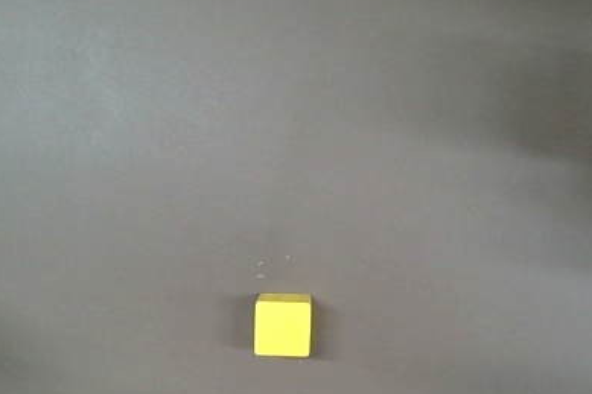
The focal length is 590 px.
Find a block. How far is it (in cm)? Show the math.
Pixel: (282, 327)
Edges: (283, 294), (283, 356)
Apparent size = 356 − 294 = 62 px
True size ≈ 5.6 cm
Depth = focal length × true size ÷ apparent size = 590 × 5.6 ÷ 62 = 53.3 cm
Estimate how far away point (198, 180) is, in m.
0.561
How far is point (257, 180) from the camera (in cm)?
55.9
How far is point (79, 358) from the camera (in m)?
0.590
